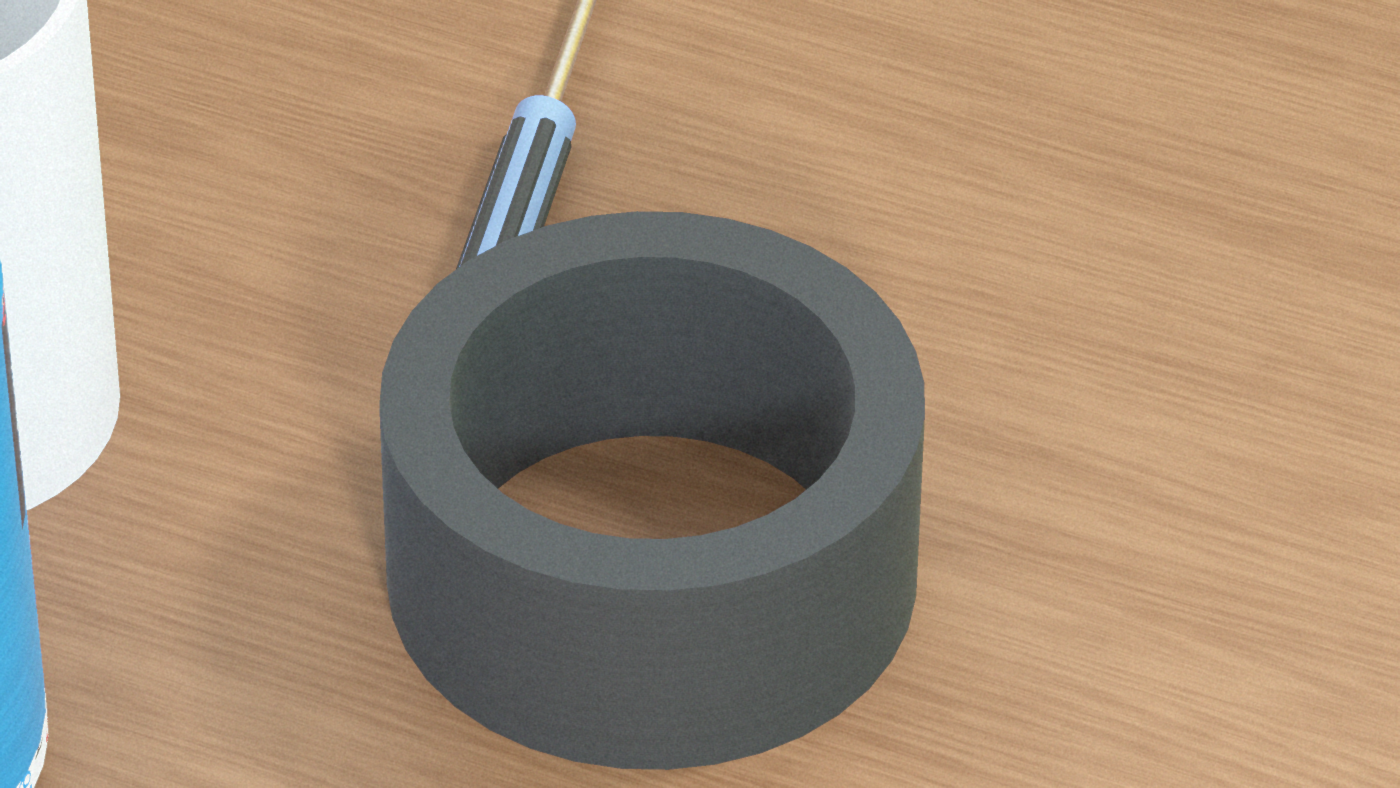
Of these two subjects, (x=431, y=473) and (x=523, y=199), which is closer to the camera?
(x=431, y=473)

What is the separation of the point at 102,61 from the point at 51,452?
130 millimetres

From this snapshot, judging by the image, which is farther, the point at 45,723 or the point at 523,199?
the point at 523,199

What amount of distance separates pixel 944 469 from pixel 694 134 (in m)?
0.110

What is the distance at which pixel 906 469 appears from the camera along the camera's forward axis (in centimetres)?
108.9

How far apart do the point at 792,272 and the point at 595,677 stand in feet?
0.310

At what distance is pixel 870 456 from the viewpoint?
1.092 metres

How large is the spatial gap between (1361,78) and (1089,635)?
0.175 meters

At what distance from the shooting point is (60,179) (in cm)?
110.3

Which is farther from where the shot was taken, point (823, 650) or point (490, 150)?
point (490, 150)

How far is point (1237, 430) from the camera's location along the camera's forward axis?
3.827 feet

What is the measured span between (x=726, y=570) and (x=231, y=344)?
6.09 inches

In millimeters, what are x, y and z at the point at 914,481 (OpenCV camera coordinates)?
(40, 16, 1098)

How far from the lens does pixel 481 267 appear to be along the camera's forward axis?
112.8 centimetres

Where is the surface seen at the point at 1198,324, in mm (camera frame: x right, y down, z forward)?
(100, -14, 1188)

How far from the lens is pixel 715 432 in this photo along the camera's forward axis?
1160 millimetres

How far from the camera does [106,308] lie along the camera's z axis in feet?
3.755

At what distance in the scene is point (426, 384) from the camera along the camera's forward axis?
110.5 centimetres

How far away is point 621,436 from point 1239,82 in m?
0.168

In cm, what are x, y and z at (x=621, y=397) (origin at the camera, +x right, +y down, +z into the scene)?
(-1.5, 0.1, 115.6)

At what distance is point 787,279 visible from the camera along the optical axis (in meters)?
1.126
